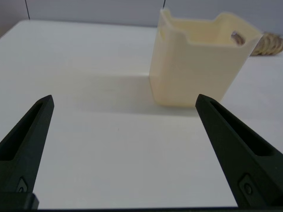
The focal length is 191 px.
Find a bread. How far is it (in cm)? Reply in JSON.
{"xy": [269, 44], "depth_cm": 45.6}
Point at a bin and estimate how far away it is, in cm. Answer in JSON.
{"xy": [199, 61], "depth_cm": 25.5}
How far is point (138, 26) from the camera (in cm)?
58.6
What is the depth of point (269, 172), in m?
0.066
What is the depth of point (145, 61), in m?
0.424
